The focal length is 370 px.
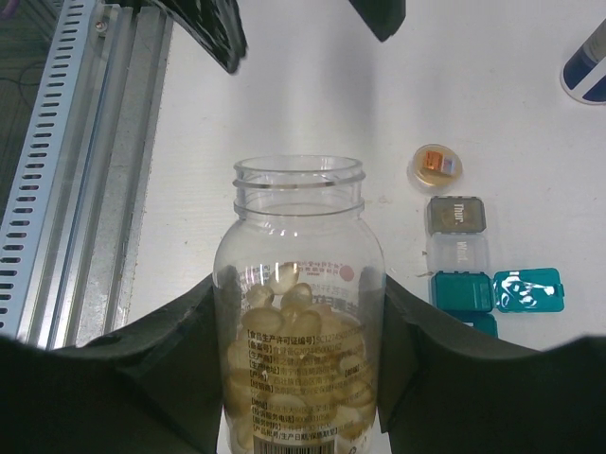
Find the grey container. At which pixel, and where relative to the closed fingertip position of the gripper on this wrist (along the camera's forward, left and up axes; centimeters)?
[456,215], offset (12.2, -11.4, 2.8)

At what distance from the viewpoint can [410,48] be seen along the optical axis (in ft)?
1.129

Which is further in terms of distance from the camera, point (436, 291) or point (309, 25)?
point (309, 25)

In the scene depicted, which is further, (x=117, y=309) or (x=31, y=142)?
(x=31, y=142)

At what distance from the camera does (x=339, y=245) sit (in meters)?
0.089

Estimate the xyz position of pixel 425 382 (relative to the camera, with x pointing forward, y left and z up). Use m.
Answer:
(0.074, -0.024, -0.031)

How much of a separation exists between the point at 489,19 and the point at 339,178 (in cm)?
36.6

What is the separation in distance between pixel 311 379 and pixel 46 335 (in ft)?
0.945

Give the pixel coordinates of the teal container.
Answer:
(464, 288)

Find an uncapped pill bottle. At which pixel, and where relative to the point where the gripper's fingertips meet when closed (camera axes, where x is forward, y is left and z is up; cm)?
(298, 312), offset (-6.2, 0.0, -0.2)

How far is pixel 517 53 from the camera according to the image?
0.337 metres

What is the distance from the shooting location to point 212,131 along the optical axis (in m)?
0.329

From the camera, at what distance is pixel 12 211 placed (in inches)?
12.66

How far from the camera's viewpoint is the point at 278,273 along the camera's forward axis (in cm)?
8.8

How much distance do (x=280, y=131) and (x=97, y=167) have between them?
16.9cm

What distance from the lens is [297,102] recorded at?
1.093 feet

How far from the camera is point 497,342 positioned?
0.242 feet

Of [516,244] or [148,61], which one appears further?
[148,61]

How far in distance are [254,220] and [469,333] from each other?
2.17 inches

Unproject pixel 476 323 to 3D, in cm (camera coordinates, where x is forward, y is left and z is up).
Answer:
(24.8, -11.7, -6.4)

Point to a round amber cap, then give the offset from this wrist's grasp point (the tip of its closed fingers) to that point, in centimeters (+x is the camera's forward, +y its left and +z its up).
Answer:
(436, 165), offset (15.3, -11.0, 7.0)
